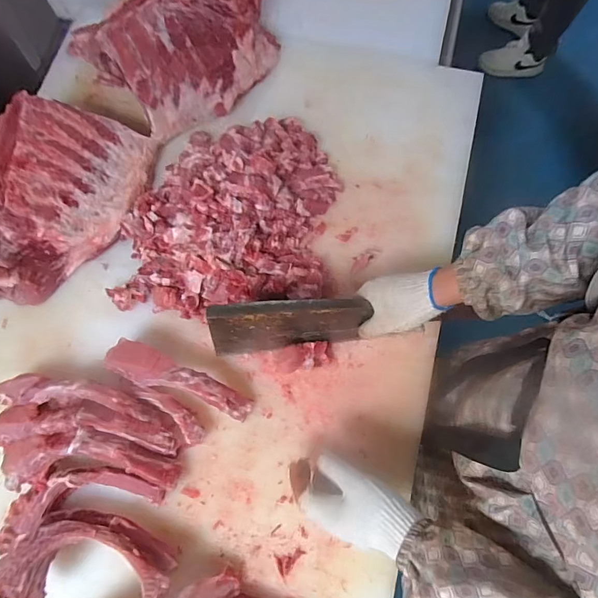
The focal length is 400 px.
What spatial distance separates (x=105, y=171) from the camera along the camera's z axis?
2.171 feet

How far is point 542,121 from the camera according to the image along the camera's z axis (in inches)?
75.91

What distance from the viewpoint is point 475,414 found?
458mm

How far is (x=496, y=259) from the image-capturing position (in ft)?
1.406

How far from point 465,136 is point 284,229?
1.181 feet

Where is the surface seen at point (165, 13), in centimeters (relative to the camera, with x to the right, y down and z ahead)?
(-22.8, -47.4, 72.3)

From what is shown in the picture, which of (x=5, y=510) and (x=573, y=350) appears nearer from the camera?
(x=573, y=350)

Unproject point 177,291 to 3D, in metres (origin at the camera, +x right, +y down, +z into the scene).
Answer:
(-0.190, -0.008, 0.617)

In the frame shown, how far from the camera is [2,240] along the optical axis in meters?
0.599

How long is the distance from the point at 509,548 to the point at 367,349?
0.312m

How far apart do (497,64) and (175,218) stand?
5.950 feet

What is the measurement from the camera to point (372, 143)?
29.24 inches

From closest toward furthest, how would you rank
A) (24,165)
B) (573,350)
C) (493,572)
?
(573,350) → (493,572) → (24,165)

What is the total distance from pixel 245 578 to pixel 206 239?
1.616 ft

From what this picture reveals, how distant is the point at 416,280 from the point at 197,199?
0.353 m

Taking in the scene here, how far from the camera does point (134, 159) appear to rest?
0.689 meters

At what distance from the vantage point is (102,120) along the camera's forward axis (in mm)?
676

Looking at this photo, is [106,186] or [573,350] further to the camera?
[106,186]

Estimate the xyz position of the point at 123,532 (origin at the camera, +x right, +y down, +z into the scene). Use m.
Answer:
(-0.231, 0.307, 0.481)

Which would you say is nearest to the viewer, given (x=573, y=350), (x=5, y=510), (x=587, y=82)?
(x=573, y=350)

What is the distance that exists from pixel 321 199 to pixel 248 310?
28.4cm

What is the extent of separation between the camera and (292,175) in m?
0.675

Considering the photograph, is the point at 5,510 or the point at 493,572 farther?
the point at 5,510
